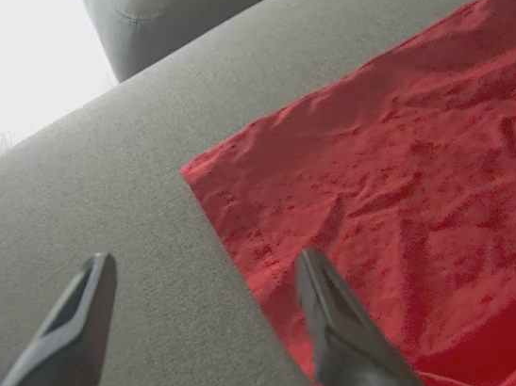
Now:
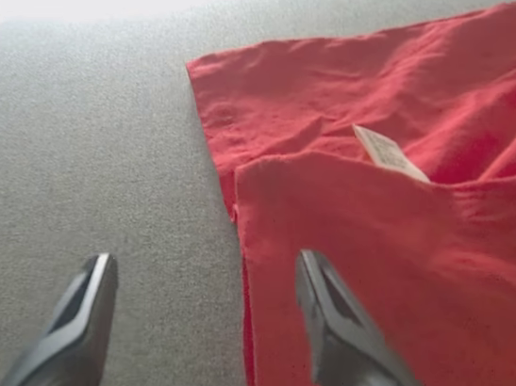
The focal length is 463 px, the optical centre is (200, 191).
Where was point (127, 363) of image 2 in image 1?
out of view
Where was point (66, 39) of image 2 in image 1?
[25, 227]
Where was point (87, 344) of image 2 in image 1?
on the gripper
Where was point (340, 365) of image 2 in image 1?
on the gripper
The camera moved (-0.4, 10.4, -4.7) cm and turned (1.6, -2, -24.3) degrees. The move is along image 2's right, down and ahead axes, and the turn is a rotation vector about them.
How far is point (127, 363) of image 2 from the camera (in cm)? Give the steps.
Same point in image 1: out of view, so can't triangulate
Estimated depth ~ 16.7 cm
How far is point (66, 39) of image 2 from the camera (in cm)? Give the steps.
Same point in image 1: (25, 227)
Lens distortion: small
With the camera's turn undone = (25, 227) rotated by (-1.6, 2, 24.3) degrees = (41, 168)
Shift in y = 168 - 39 = 129 px
Pixels from centre = 168 - 191 = -23 px
Depth = (focal length * move down - pixels from centre * move ahead) / shift = (463 * 10.4 - (-23) * (-4.7)) / 129 = (4815.2 - 108.1) / 129 = 4707.1 / 129 = 36.5 cm
